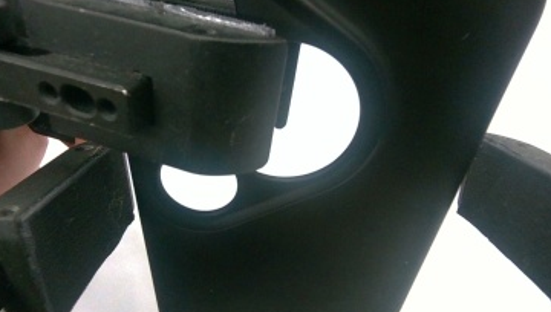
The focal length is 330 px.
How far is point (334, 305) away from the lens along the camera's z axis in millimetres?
92

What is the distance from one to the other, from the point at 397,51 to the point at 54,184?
0.229ft

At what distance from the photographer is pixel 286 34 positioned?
0.07m

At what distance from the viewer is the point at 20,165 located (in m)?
0.12

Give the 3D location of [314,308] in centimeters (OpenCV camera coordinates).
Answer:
(1.1, 4.2, 9.3)

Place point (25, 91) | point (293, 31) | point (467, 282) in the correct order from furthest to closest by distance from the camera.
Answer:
point (467, 282) → point (293, 31) → point (25, 91)

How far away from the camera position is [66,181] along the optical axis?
6.4 centimetres

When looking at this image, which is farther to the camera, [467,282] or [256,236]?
[467,282]

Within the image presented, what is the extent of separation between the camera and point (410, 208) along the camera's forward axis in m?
0.08

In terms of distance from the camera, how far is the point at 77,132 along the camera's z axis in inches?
2.14

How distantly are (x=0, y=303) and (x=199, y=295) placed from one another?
0.156ft

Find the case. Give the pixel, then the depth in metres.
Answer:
(316, 259), 0.085 metres

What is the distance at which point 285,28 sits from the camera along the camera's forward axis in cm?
7.0

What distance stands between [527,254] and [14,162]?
0.15 metres

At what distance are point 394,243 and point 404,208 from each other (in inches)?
0.42

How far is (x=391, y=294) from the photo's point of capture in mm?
90

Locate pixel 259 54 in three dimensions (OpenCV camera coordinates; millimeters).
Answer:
(-2, -14, 44)

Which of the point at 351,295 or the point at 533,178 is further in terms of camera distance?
the point at 351,295
